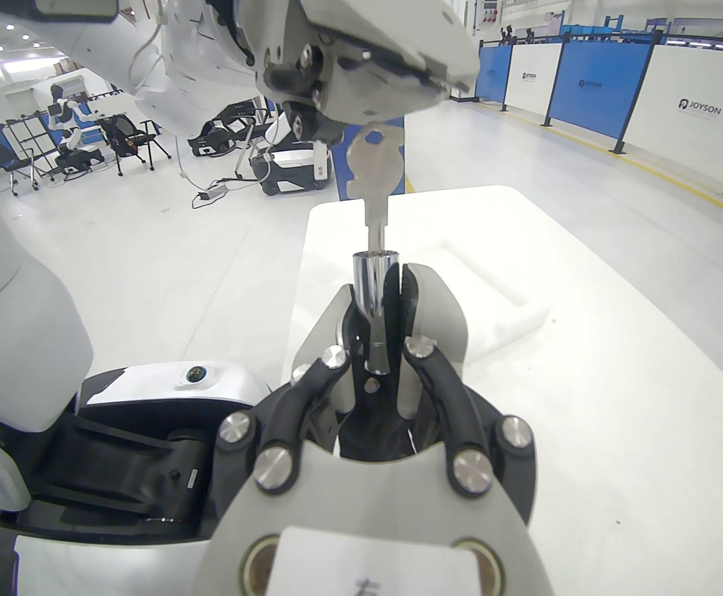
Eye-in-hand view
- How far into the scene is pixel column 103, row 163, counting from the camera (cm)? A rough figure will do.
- approximately 388 centimeters
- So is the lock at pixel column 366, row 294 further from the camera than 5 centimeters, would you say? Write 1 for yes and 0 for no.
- 1
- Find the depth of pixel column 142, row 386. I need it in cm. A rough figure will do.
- approximately 69 centimeters
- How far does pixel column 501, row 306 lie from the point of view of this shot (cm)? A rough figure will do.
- approximately 44 centimeters
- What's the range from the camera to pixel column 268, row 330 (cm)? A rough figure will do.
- approximately 130 centimeters
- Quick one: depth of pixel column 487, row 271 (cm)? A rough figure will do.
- approximately 47 centimeters
